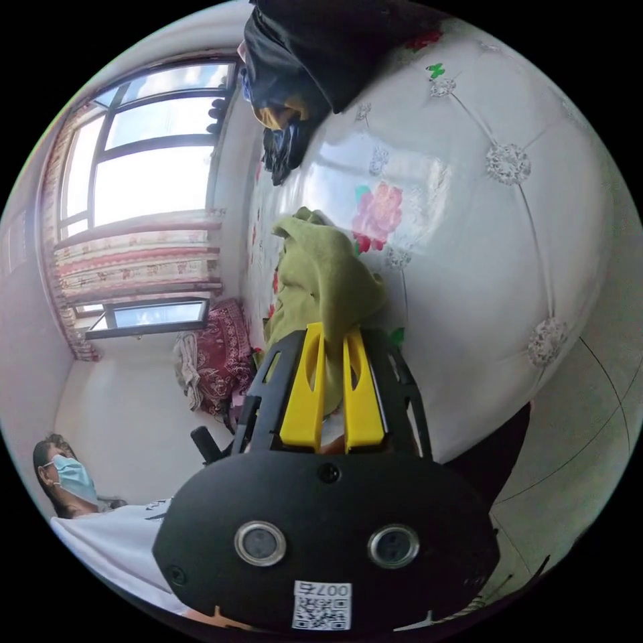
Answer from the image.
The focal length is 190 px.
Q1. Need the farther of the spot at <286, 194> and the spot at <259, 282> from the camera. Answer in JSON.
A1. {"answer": "spot at <259, 282>"}

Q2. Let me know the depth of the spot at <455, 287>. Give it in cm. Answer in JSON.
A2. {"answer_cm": 11.1}

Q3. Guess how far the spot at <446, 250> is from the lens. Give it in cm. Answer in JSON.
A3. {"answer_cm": 11.3}

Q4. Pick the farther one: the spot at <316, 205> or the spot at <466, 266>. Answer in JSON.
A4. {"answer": "spot at <316, 205>"}

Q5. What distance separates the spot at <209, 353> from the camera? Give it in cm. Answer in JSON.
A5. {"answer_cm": 148.2}

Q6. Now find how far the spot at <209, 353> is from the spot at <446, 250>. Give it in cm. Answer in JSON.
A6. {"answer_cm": 177.8}

